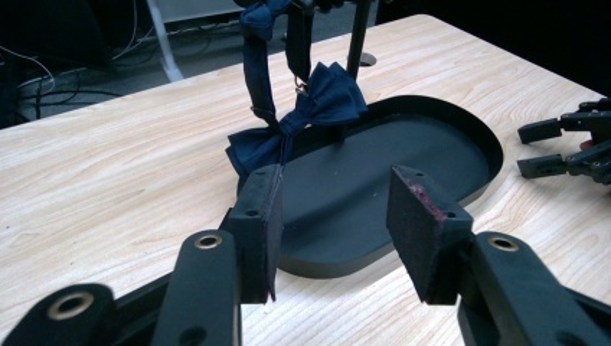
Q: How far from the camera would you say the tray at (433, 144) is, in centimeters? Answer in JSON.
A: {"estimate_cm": 37.5}
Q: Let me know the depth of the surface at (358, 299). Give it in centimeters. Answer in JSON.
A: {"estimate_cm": 25.1}
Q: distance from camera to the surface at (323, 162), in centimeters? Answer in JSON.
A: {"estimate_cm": 34.7}
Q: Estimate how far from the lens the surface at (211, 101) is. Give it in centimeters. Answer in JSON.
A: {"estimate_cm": 41.7}
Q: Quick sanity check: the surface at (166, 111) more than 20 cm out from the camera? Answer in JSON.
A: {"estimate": true}
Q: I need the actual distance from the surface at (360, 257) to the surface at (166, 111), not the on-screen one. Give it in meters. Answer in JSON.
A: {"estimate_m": 0.306}
